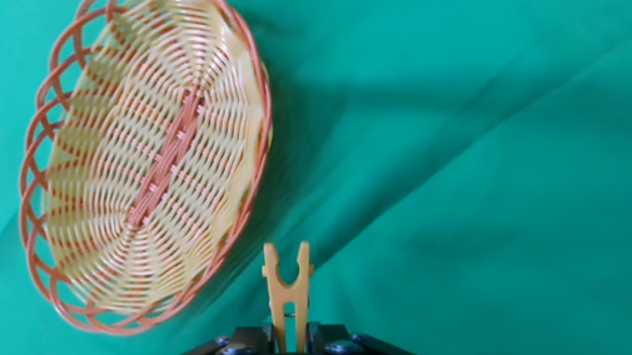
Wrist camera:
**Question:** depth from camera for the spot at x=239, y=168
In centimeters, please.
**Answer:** 30.4 cm

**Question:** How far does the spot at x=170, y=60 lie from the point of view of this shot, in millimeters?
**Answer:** 317 mm

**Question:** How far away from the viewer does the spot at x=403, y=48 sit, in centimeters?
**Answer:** 26.8 cm

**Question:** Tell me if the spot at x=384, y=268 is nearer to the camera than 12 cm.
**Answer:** no

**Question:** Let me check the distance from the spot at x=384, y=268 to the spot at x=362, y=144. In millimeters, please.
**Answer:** 65 mm

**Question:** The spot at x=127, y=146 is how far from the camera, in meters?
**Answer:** 0.343 m

